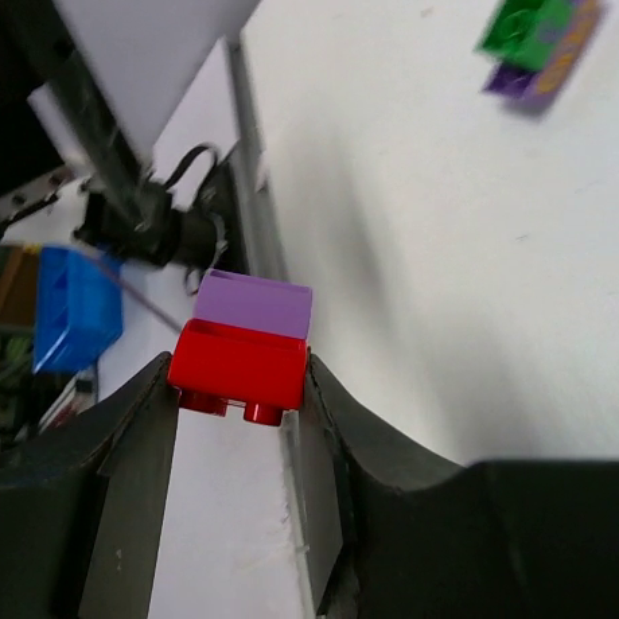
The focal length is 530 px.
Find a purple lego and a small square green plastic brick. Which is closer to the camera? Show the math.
Purple lego: at (233, 299), depth ≈ 14.6 cm
Small square green plastic brick: at (526, 27), depth ≈ 26.5 cm
Depths: 14.6 < 26.5
Answer: purple lego
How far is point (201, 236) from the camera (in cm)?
54.0
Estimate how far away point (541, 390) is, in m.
0.268
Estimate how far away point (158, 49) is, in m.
0.701
